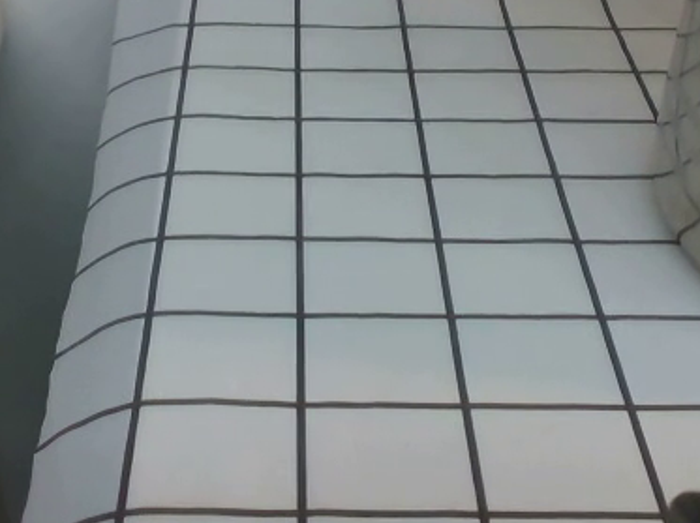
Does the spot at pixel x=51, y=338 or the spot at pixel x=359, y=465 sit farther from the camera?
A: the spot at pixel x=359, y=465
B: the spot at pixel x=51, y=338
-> B: the spot at pixel x=51, y=338
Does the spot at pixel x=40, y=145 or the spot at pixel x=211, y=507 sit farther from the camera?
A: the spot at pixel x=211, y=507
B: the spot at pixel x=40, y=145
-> B: the spot at pixel x=40, y=145
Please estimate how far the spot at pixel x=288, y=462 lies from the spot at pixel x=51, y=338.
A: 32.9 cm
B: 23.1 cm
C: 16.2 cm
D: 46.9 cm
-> D: 46.9 cm
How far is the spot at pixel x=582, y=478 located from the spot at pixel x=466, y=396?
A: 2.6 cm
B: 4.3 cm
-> B: 4.3 cm
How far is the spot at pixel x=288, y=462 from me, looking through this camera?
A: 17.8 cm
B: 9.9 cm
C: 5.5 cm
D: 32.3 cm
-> D: 32.3 cm
